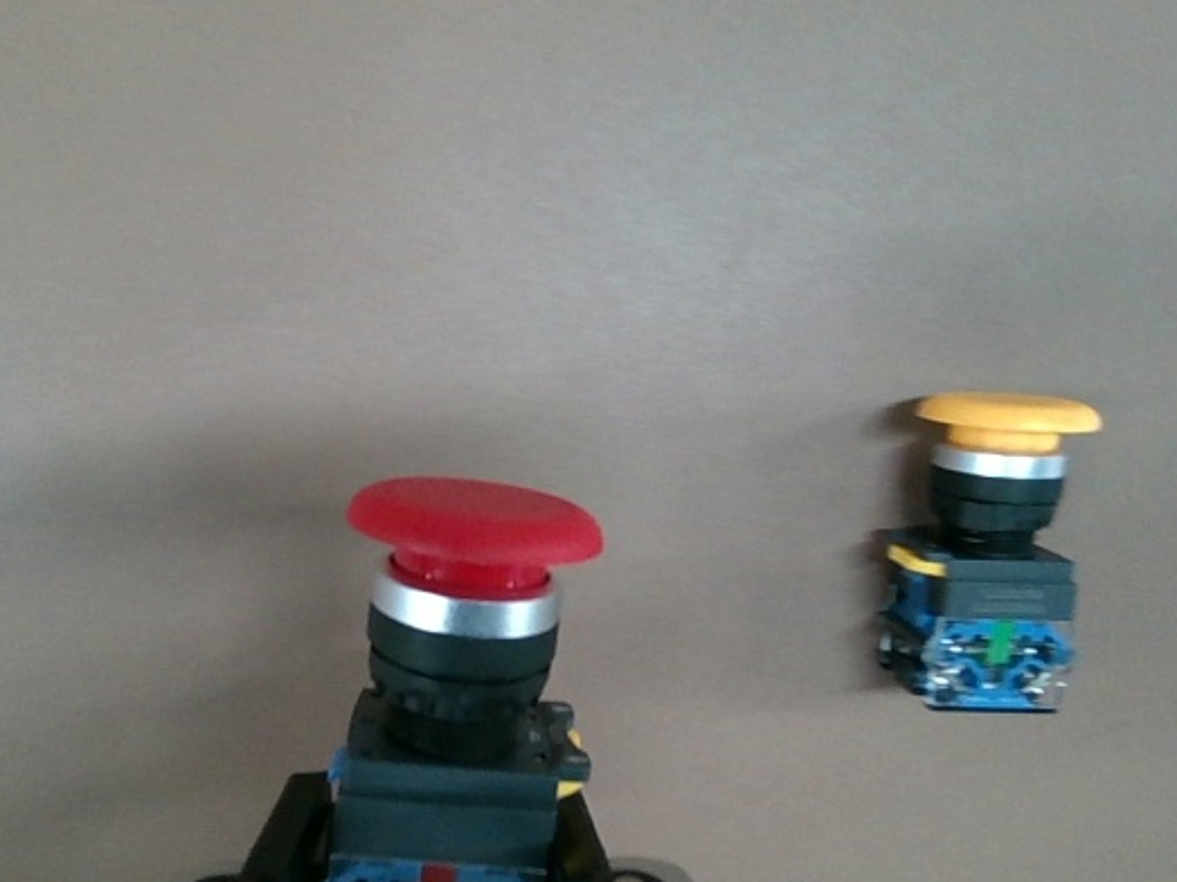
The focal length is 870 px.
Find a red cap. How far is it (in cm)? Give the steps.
Location: (469, 536)
Edge pixels: (357, 528), (599, 550)
Apparent size = sqrt((599 - 357)^2 + (550 - 528)^2) = 243 px
Real size ≈ 3.5 cm
Depth = focal length * real size / apparent size = 870 * 3.5 / 243 = 12.5 cm
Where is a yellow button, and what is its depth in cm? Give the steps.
Location: (1009, 424)
Edge pixels: (1009, 394), (1009, 453)
Apparent size = 453 - 394 = 59 px
Real size ≈ 1.4 cm
Depth = focal length * real size / apparent size = 870 * 1.4 / 59 = 20.6 cm
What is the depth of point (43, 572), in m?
0.23
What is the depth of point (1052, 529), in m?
0.23
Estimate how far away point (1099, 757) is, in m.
0.24
